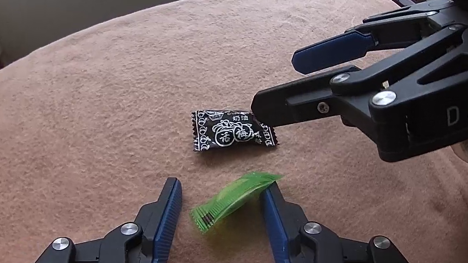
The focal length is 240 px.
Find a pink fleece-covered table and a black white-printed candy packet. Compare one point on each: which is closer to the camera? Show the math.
Pink fleece-covered table: at (110, 97), depth ≈ 16.4 cm
Black white-printed candy packet: at (233, 130), depth ≈ 13.8 cm
Depths: 13.8 < 16.4
Answer: black white-printed candy packet
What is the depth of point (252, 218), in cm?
11.4
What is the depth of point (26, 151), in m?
0.133
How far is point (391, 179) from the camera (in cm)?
12.4
